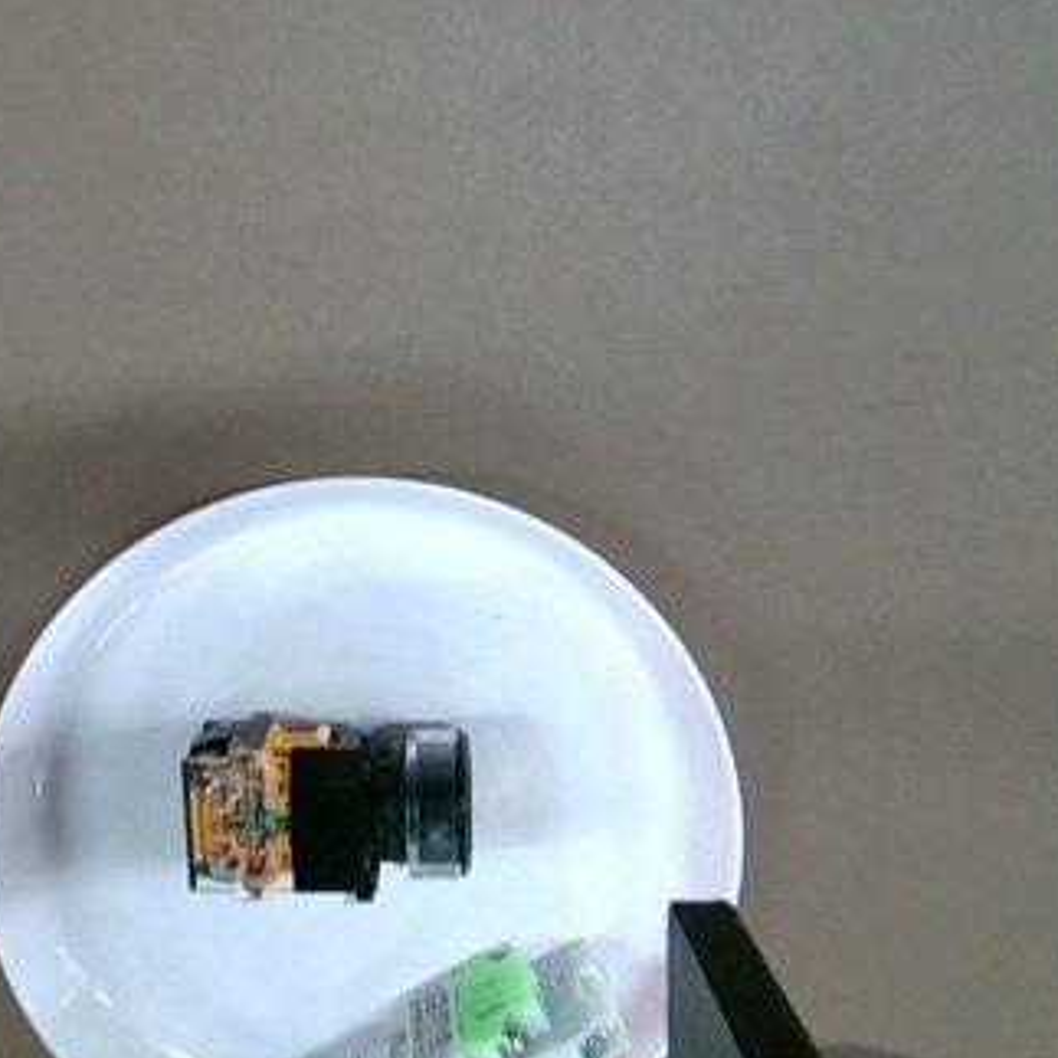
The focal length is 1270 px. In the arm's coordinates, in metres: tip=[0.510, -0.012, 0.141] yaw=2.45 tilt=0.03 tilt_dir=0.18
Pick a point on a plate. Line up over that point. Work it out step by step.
Plate: at (352, 601)
Going straight down, the gripper lands at: (339, 625)
Error right in the image ≈ 0.003 m
Error up in the image ≈ 0.007 m
Image right, in the arm's axes = (cos(yaw), sin(yaw)) = (cos(2.45), sin(2.45)) = (-0.770, 0.638)
Image up, in the arm's axes = (-sin(yaw), cos(yaw)) = (-0.638, -0.770)
Move = error right × image right + error up × image up = 0.003 × (-0.770, 0.638) + 0.007 × (-0.638, -0.770) = (-0.007, -0.003) m
Goal = tip + move = (0.510, -0.012) + (-0.007, -0.003) = (0.503, -0.015) m
Length of the move = √((-0.007)² + (-0.003)²) = 0.008 m
Already lined up (within 0.02 m)? 0.008 < 0.02, so yes
